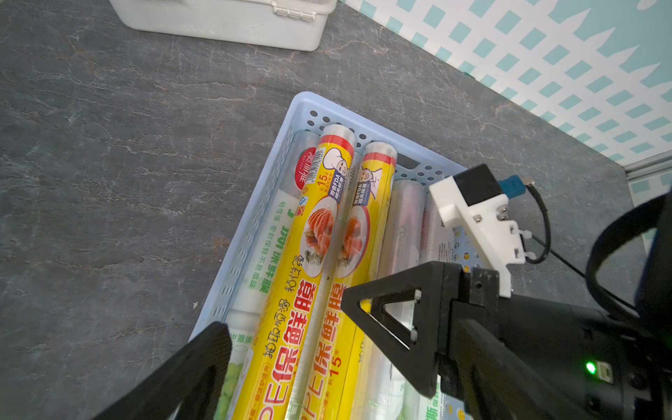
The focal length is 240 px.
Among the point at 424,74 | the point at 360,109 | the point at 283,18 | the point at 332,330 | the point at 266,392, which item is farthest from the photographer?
the point at 424,74

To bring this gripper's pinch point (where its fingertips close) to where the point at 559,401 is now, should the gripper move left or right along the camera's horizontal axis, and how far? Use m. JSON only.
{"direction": "right", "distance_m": 0.052}

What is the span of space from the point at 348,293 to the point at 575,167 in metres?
0.63

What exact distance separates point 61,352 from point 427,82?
1.863 ft

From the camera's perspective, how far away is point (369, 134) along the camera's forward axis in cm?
26.5

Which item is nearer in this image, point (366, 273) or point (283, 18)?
point (366, 273)

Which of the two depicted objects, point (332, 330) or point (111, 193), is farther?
point (111, 193)

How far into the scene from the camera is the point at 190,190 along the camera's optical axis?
0.843 ft

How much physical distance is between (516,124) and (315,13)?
45.4 cm

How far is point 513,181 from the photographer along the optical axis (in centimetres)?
17.8

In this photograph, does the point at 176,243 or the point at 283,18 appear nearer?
the point at 176,243

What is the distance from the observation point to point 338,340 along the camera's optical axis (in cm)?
18.9

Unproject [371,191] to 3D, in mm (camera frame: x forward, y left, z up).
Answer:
(240, -33, 12)

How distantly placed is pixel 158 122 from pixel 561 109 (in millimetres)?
780

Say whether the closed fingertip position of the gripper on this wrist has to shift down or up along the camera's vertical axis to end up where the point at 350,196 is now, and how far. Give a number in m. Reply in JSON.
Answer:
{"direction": "up", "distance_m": 0.058}

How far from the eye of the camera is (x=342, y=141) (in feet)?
0.79

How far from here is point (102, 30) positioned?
0.917ft

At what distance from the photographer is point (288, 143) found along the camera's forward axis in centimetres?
25.3

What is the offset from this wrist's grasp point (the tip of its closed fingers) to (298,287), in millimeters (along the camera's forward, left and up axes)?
(89, 32, -11)

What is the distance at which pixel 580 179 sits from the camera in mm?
511

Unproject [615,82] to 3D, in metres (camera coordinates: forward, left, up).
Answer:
(0.467, -0.554, 0.226)

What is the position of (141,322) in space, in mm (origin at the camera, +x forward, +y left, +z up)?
(211, 178, -100)

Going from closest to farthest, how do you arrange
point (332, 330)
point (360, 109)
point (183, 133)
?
1. point (332, 330)
2. point (183, 133)
3. point (360, 109)

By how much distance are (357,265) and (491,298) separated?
109 mm

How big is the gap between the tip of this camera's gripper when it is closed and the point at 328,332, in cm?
11.1

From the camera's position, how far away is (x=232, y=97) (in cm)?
30.7

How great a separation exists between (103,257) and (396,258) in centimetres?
28.7
